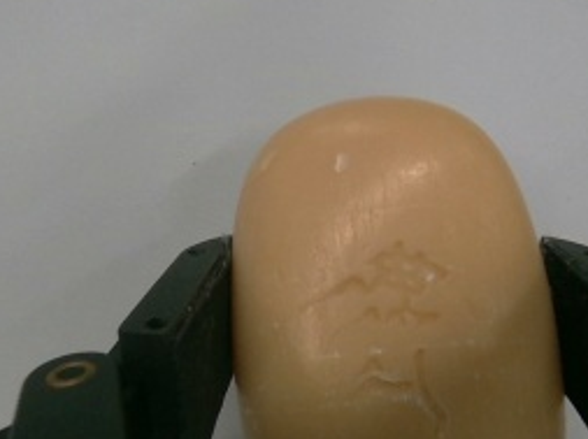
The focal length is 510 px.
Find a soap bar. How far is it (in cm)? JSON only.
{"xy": [393, 340], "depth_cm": 7.6}
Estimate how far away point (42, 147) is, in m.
0.140
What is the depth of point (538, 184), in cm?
14.2
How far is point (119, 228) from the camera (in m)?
0.133
